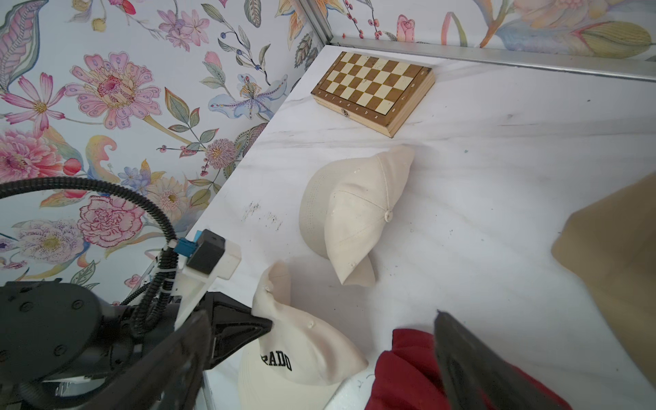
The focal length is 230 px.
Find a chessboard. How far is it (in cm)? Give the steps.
Pixel: (372, 89)
Edge pixels: (356, 120), (386, 59)
Apparent size = √((386 - 356)² + (120 - 59)²) = 68 px
Actual size ≈ 12.6 cm
Distance from the camera = focal length × actual size / apparent size = 230 × 12.6 / 68 = 42.6 cm
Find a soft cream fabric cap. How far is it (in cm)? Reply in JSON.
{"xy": [352, 195], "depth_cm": 28.7}
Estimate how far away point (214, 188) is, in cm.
71.6
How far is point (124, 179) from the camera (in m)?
0.57
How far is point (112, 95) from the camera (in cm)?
48.9
